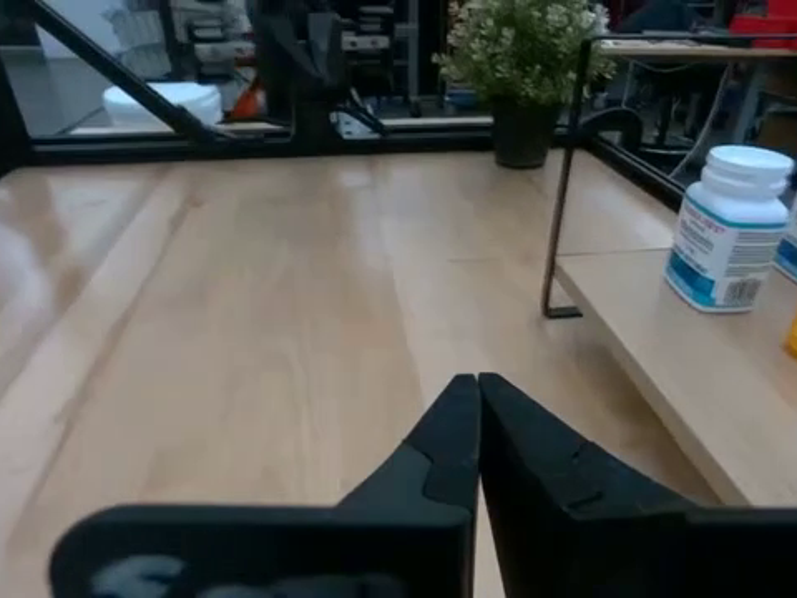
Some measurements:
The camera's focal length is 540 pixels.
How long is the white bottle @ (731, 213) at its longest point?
about 89 mm
